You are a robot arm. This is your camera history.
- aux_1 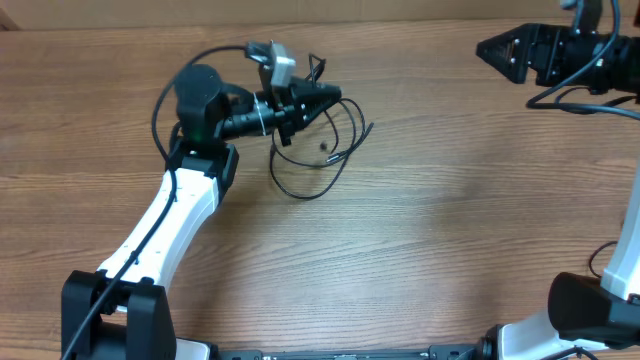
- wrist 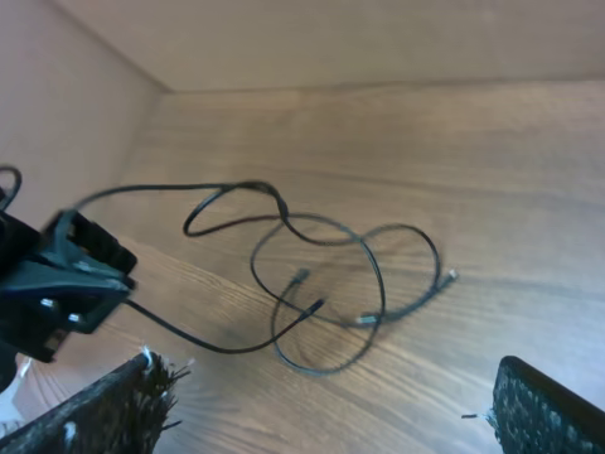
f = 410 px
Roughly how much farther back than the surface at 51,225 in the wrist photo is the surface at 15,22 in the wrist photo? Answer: Around 53.1 cm.
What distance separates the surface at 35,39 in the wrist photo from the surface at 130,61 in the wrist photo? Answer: Around 18.0 cm.
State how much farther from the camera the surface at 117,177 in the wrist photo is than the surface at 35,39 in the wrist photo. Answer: Around 18.7 cm.
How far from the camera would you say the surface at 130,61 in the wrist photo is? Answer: Around 98.8 cm.
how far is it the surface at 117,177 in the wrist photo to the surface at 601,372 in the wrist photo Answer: Around 106.2 cm.
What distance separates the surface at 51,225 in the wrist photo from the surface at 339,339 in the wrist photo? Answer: Around 35.2 cm.
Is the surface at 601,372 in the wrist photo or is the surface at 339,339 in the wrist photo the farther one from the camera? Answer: The surface at 339,339 in the wrist photo.
